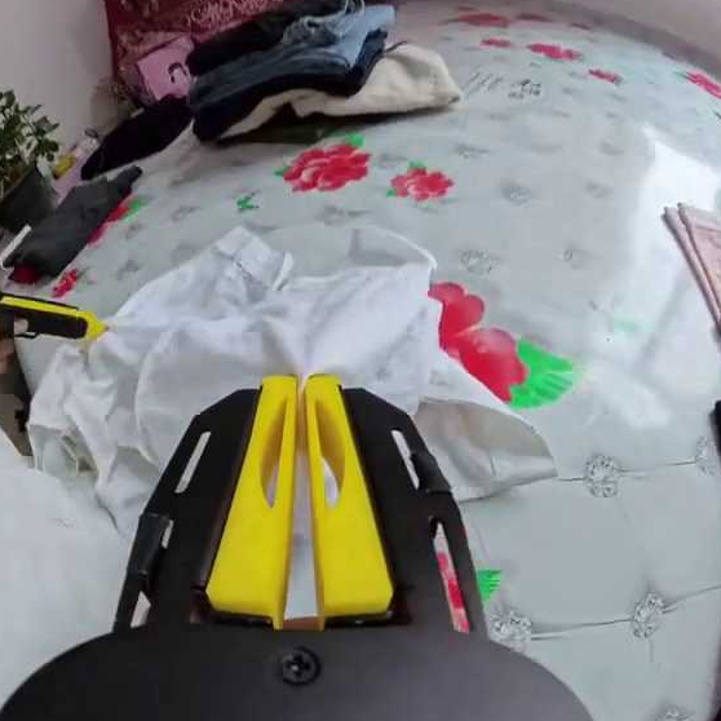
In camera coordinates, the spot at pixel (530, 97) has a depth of 56 centimetres.
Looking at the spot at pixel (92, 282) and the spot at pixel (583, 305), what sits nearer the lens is the spot at pixel (583, 305).
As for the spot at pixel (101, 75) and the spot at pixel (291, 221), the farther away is the spot at pixel (101, 75).
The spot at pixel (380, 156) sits 52 centimetres from the camera.
